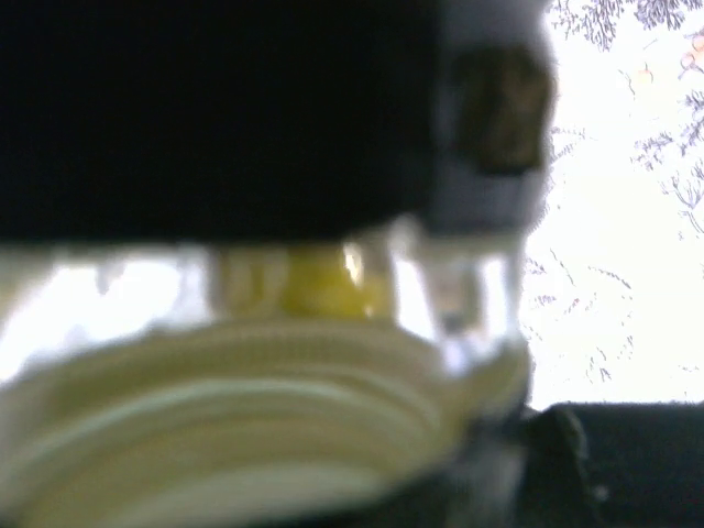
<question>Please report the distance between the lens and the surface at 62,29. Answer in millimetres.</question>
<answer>168 mm</answer>
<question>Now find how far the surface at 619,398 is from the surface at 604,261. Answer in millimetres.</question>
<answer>75 mm</answer>
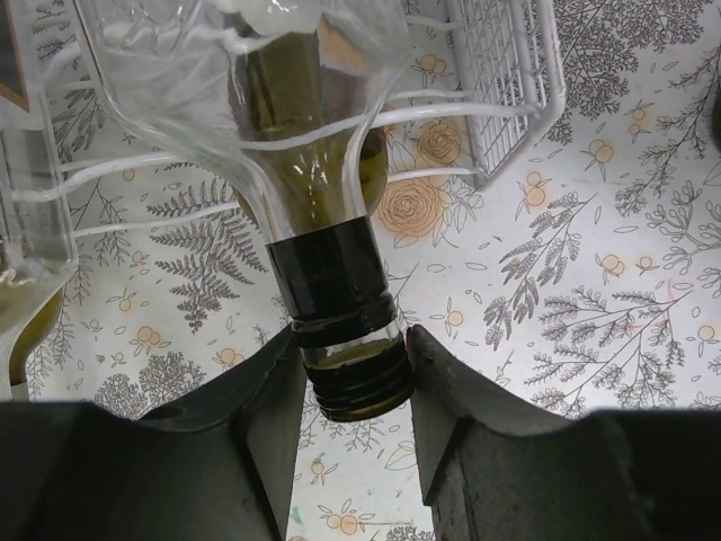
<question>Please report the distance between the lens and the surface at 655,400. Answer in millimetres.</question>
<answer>264 mm</answer>
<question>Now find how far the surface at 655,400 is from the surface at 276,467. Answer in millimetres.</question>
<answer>264 mm</answer>
